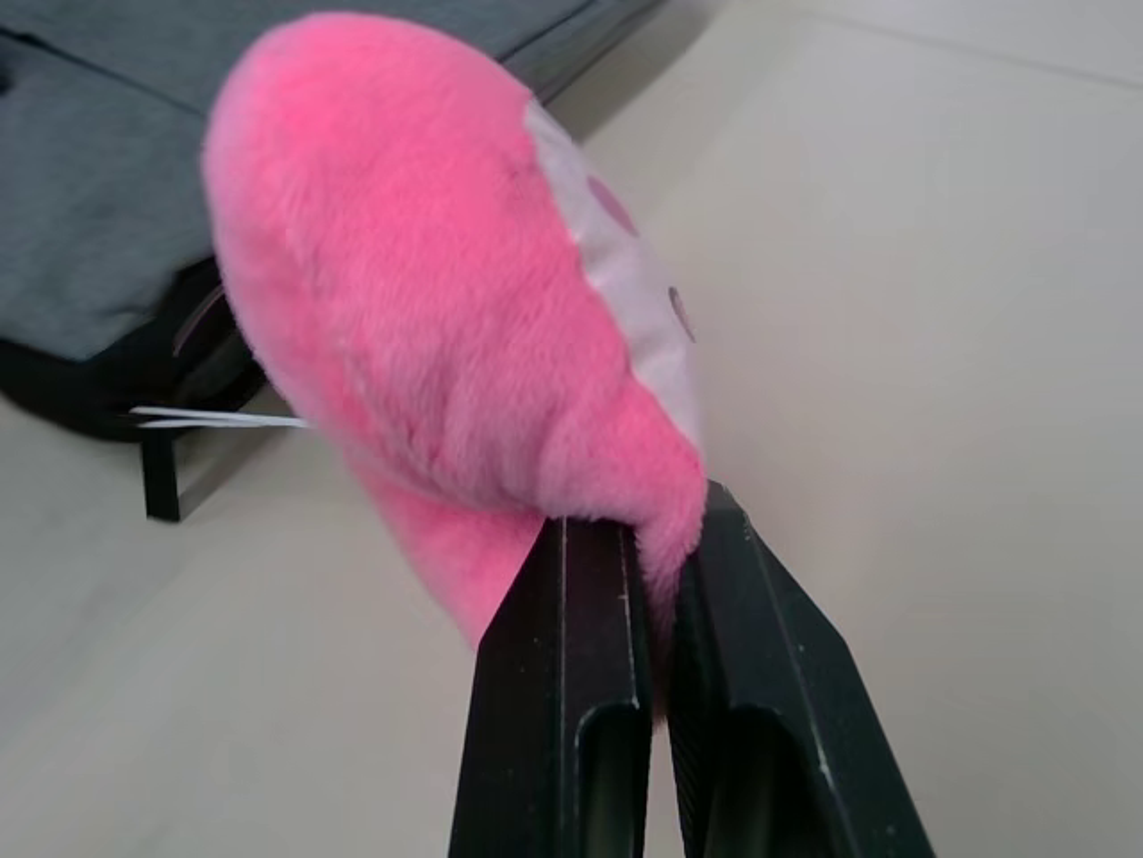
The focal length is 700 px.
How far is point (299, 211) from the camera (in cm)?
7.3
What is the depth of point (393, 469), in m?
0.080
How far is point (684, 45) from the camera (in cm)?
25.5
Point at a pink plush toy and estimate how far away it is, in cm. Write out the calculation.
Position in the image: (450, 295)
Endpoints: (257, 44), (674, 594)
Apparent size = √((674 − 257)² + (594 − 44)²) = 690 px
Actual size ≈ 7.7 cm
Distance from the camera = focal length × actual size / apparent size = 700 × 7.7 / 690 = 7.8 cm
